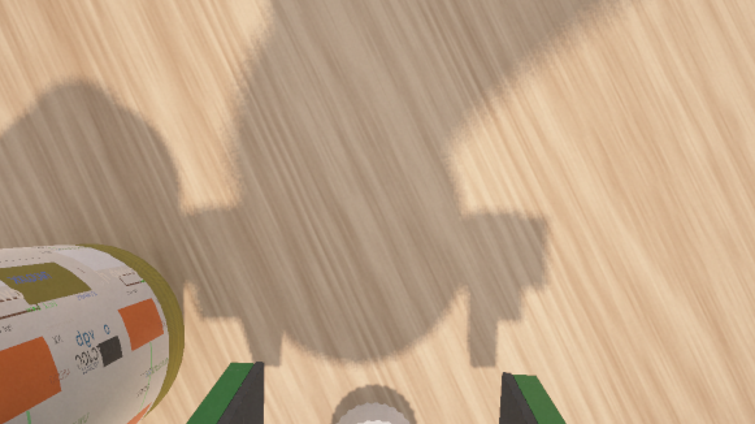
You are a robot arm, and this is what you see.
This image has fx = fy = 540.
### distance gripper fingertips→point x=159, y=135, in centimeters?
approximately 11.1 centimeters

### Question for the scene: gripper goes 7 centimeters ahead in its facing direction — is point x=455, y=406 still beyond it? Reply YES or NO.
NO

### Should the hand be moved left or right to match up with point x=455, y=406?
right

